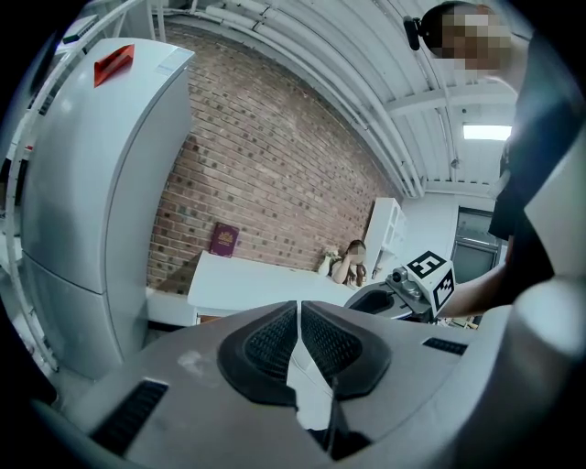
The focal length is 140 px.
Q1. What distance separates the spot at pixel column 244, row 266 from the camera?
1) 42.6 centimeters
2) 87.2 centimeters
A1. 2)

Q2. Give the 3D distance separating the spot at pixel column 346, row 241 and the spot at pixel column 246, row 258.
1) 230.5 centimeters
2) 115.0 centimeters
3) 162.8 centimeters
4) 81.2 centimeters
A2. 2)

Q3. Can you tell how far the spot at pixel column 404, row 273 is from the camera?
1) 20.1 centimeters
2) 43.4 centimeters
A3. 1)

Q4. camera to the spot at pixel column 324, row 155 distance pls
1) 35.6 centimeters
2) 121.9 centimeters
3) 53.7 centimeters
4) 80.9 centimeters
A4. 2)

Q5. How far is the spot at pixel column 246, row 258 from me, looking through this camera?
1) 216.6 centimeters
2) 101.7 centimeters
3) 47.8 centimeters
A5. 2)

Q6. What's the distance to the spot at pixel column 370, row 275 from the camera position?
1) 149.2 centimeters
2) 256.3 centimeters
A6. 1)

